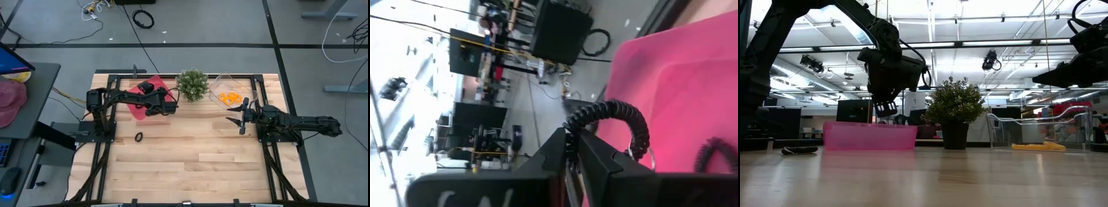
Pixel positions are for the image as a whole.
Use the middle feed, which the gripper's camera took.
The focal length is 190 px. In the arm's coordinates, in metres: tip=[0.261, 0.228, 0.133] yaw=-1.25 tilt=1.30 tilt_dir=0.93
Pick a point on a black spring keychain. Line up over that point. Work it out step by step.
Black spring keychain: pixel (622, 129)
Going straight down, the gripper lands at: (717, 164)
Gap right in the image ≈ -0.075 m
Gap up in the image ≈ 0.060 m
Image right, in the arm's axes = (cos(yaw), sin(yaw)) = (cos(-1.25), sin(-1.25)) = (0.315, -0.949)
Image up, in the arm's axes = (-sin(yaw), cos(yaw)) = (0.949, 0.315)
Move = gap right * image right + gap up * image up = -0.075 * (0.315, -0.949) + 0.060 * (0.949, 0.315) = (0.033, 0.090) m
New position = tip + move = (0.261, 0.228) + (0.033, 0.090) = (0.294, 0.318) m
Distance to move = sqrt(0.033^2 + 0.090^2) = 0.096 m
Lined up to begin with (within 0.02 m)? 0.096 >= 0.02, so no
